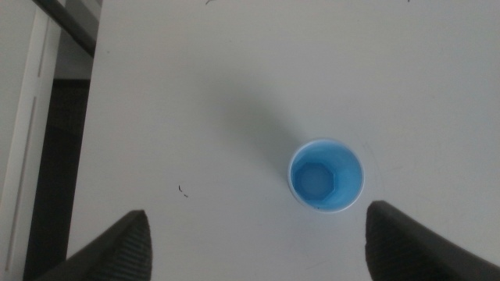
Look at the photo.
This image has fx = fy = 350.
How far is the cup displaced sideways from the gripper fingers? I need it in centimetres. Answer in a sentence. To line the gripper up with the cup, it needs to move 8.3 cm right.
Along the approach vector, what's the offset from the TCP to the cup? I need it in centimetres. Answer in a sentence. Projected onto the approach axis, the distance from the fingertips to the cup comes to 26.6 cm.
